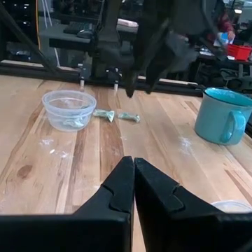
Query: In the real world, how wide is the teal mug seen at 226,116 in millimetres? A rough figure will do.
Result: 95mm
